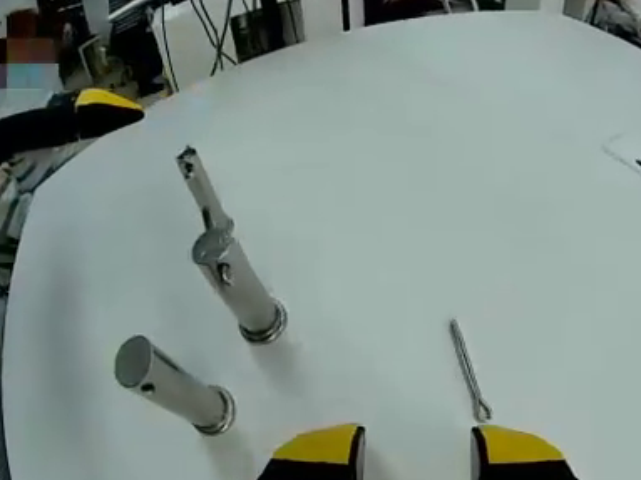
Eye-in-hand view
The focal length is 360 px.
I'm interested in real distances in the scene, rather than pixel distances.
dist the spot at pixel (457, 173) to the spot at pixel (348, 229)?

Measured point to point, the spot at pixel (457, 173) and the spot at pixel (348, 229) are 3.6 inches apart.

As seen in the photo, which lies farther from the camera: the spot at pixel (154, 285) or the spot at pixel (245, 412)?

Given the spot at pixel (154, 285) and the spot at pixel (245, 412), the farther one from the lens is the spot at pixel (154, 285).

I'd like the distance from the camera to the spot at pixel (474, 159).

The distance from the camera to the spot at pixel (474, 159) is 9.6 inches.

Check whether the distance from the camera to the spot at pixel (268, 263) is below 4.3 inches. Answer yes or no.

no

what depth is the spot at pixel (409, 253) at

In this image, the depth of the spot at pixel (409, 253) is roughly 7.7 inches.

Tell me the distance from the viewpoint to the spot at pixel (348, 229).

The z-distance from the camera to the spot at pixel (348, 229) is 8.5 inches.

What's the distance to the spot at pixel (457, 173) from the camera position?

Seen from the camera, the spot at pixel (457, 173) lies at a depth of 9.3 inches.

